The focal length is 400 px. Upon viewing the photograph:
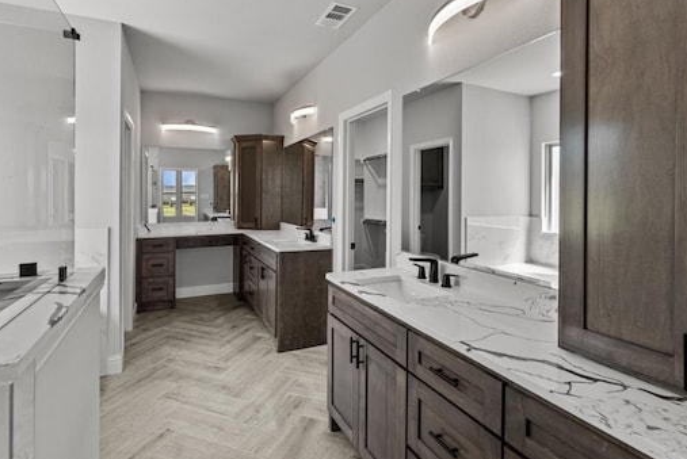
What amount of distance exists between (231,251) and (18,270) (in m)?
4.58

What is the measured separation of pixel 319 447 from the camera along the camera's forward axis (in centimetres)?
226

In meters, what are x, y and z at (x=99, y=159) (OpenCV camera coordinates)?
(-1.97, -0.57, 3.13)

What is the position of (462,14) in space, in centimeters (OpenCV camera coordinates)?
(63, -116, 216)

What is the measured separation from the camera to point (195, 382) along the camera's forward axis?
2982 mm

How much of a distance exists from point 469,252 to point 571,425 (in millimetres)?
1232

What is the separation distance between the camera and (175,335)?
398 centimetres

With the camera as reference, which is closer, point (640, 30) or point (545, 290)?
point (640, 30)

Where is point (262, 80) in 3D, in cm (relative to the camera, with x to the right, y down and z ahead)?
(-99, -180, 476)

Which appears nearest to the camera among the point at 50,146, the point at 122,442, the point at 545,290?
the point at 50,146

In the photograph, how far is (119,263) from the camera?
10.8ft

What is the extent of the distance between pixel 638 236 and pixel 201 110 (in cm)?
541

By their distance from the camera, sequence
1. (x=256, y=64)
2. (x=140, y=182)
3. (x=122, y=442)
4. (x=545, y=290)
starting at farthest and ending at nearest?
(x=140, y=182), (x=256, y=64), (x=122, y=442), (x=545, y=290)

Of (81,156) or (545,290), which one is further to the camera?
(81,156)

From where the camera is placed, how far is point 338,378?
227 centimetres

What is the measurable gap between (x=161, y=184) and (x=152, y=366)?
2809mm

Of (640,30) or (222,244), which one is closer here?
(640,30)

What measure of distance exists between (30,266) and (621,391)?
173cm

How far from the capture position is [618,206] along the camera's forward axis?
3.63ft

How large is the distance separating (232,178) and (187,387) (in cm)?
319

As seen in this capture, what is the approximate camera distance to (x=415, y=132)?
2.55 meters

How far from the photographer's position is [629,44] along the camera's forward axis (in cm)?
107

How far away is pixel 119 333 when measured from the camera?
3.19 metres
